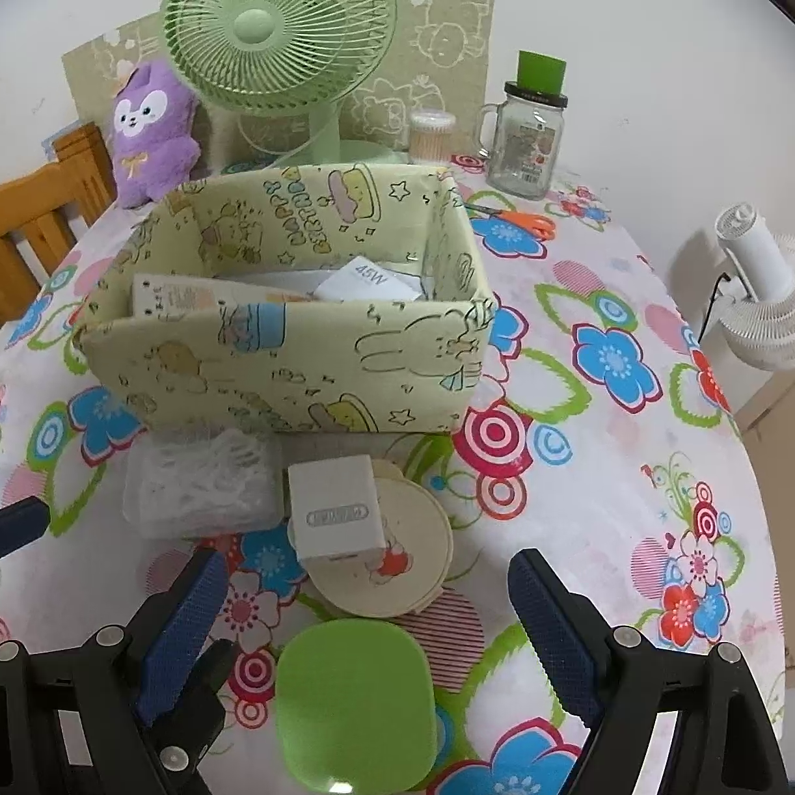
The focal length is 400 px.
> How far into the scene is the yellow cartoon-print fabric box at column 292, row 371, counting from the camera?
Somewhere near 17.3 centimetres.
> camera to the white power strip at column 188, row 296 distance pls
About 19.2 centimetres from the camera.
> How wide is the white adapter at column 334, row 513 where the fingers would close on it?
Maybe 3.9 centimetres.
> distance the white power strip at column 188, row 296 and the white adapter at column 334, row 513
Roughly 13.9 centimetres in a straight line.
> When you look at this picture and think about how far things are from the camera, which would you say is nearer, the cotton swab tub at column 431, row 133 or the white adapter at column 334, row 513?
Pretty sure it's the white adapter.
